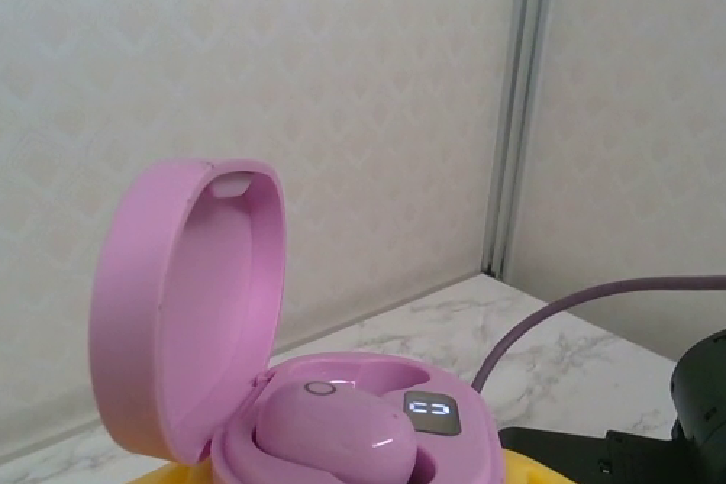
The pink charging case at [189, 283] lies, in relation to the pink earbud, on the left side of it in the image.
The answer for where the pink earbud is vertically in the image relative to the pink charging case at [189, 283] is down.
